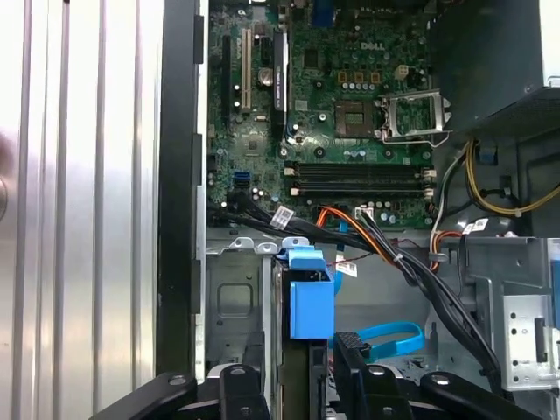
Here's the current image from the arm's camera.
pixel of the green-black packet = not in frame
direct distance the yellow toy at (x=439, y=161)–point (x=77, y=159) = no yellow toy visible
